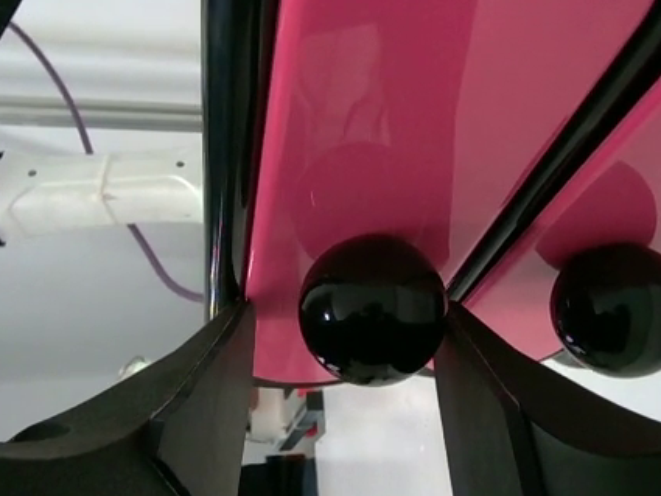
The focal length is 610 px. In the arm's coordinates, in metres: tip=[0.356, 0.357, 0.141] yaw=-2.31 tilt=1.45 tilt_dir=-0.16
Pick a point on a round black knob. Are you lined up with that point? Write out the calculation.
Round black knob: pixel (372, 307)
Going straight down, the gripper lands at: (535, 308)
Gap right in the picture ≈ 0.025 m (measured parallel to the ground, though from here the point appears left of the landing spot)
Gap up in the picture ≈ 0.001 m
Picture right, in the arm's axes = (cos(yaw), sin(yaw)) = (cos(-2.31), sin(-2.31)) = (-0.674, -0.739)
Picture up, in the arm's axes = (-sin(yaw), cos(yaw)) = (0.739, -0.674)
Move = gap right * picture right + gap up * picture up = 0.025 * (-0.674, -0.739) + 0.001 * (0.739, -0.674) = (-0.016, -0.019) m
Goal = tip + move = (0.356, 0.357) + (-0.016, -0.019) = (0.340, 0.338) m
Distance to move = sqrt((-0.016)^2 + (-0.019)^2) = 0.025 m
Lined up (within 0.02 m)? 0.025 >= 0.02, so no
